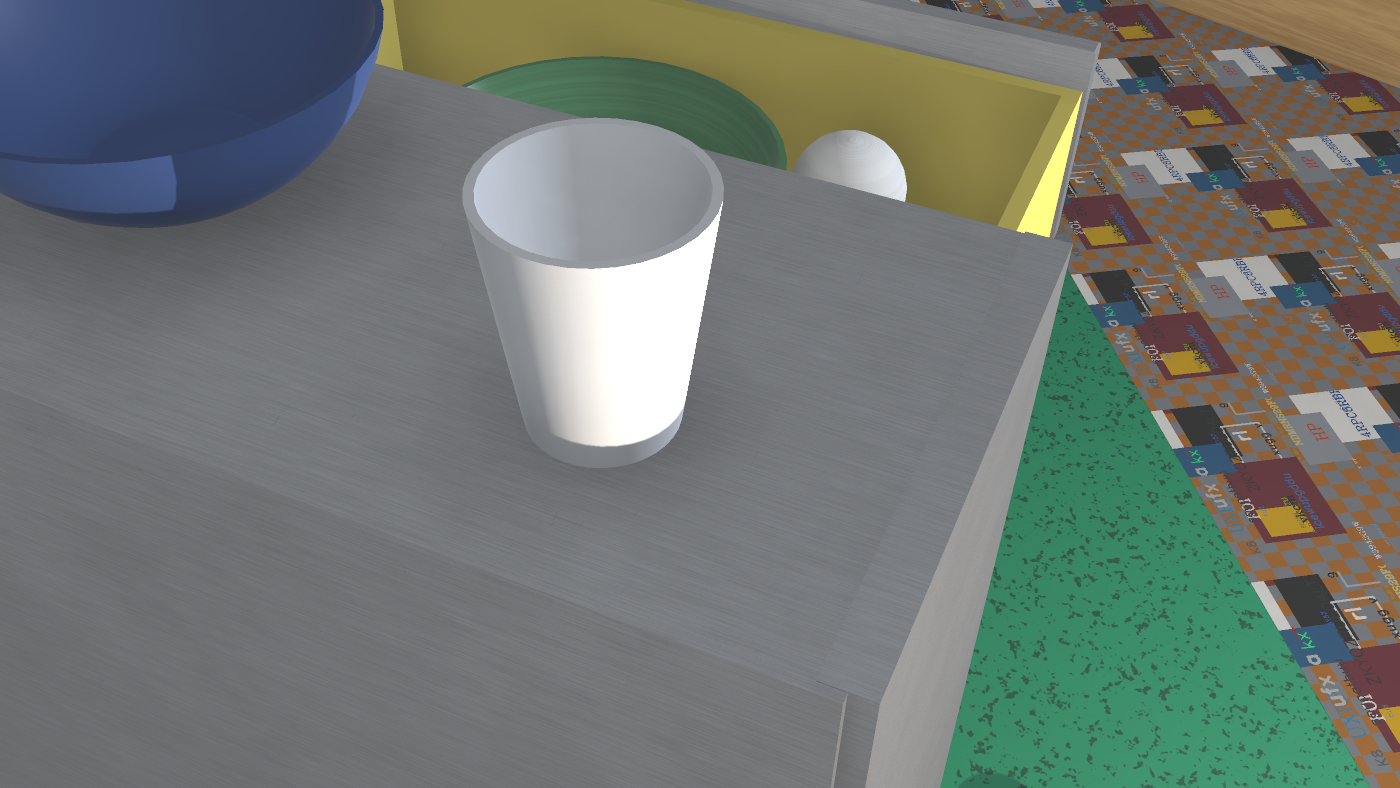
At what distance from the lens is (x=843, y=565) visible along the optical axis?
38.9 centimetres

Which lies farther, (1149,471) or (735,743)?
(1149,471)

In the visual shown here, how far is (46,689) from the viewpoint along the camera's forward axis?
58.1 cm

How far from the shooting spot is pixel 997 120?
667 millimetres

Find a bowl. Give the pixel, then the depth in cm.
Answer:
[172, 101], 54.7 cm

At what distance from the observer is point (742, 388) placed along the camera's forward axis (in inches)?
17.34

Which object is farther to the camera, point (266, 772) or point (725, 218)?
point (266, 772)

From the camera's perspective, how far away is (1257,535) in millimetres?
2244

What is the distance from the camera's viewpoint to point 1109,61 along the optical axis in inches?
130.88

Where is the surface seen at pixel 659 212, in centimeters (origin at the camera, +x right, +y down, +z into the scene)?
(-1.2, -5.3, 40.9)

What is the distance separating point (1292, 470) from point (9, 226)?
2234mm

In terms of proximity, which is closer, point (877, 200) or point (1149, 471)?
point (877, 200)

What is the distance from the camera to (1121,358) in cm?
255.1

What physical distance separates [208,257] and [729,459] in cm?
20.1

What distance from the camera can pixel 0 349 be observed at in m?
0.448

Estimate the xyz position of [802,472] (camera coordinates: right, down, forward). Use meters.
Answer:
(0.030, 0.023, 0.414)

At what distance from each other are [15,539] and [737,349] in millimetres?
267

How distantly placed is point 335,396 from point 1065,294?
0.994 meters
